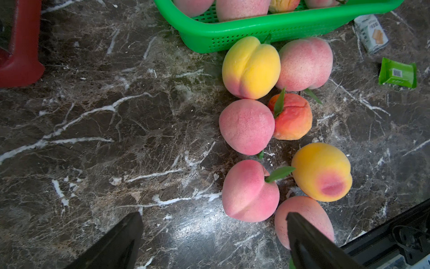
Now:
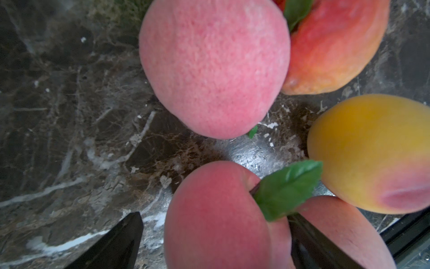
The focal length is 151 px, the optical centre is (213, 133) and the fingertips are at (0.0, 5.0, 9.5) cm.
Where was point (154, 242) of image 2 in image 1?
[206, 210]
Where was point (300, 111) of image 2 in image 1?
[287, 148]
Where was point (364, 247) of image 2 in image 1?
[314, 213]
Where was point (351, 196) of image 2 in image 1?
[309, 190]
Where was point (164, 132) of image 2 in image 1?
[218, 151]
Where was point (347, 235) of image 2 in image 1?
[306, 208]
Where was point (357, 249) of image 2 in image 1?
[309, 213]
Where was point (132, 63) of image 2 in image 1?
[209, 120]
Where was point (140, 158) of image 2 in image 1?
[206, 163]
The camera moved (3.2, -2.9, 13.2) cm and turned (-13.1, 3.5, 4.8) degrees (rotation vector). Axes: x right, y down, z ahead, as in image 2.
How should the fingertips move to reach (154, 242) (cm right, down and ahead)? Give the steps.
In image 1: (206, 210)
Lens distortion: small
With the camera's turn undone = (206, 210) rotated by (13.1, -3.5, -4.8) degrees = (202, 171)
Disparity in y = 171 - 242 = -71 px
Pixels from centre = 171 - 133 = 38 px
Depth = (focal length * move down - pixels from centre * move ahead) / disparity = (151 * (-2.9) - 38 * 13.2) / (-71) = (-437.9 - 501.6) / (-71) = -939.5 / (-71) = 13.2 cm
Right of the camera ~ -5.2 cm
Down from the camera ~ 8.9 cm
Offset = (right, down, depth) - fingertips = (-5.2, 8.9, 13.2) - (0.0, 5.0, 9.5) = (-5.2, 3.9, 3.7) cm
Between the fingers? no
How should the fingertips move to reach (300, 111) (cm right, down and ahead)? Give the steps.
In image 1: (287, 148)
Lens distortion: small
With the camera's turn undone = (287, 148) rotated by (13.1, -3.5, -4.8) degrees = (276, 108)
Disparity in x = 276 - 300 = -24 px
Pixels from centre = 276 - 213 = 63 px
Depth = (focal length * move right - pixels from centre * move ahead) / disparity = (151 * 3.2 - 63 * 13.2) / (-24) = (483.2 - 831.6) / (-24) = -348.4 / (-24) = 14.5 cm
Right of the camera = (x - centre x) * depth / focal length = (300 - 213) * 14.5 / 151 = 8.4 cm
Down from the camera = (y - centre y) * depth / focal length = (111 - 133) * 14.5 / 151 = -2.1 cm
Offset = (right, down, depth) - fingertips = (8.4, -2.1, 14.5) - (0.0, 5.0, 9.5) = (8.4, -7.1, 5.0) cm
Between the fingers? no
